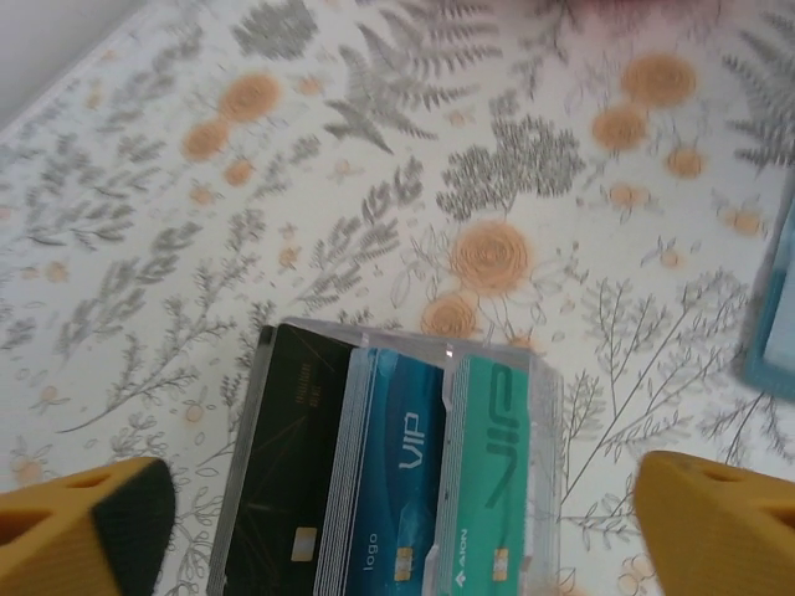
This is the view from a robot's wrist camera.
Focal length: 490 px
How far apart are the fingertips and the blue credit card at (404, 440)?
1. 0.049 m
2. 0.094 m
2. 0.094 m
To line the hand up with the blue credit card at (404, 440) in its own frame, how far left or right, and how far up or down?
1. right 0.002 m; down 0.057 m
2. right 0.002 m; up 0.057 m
1. right 0.002 m; down 0.057 m
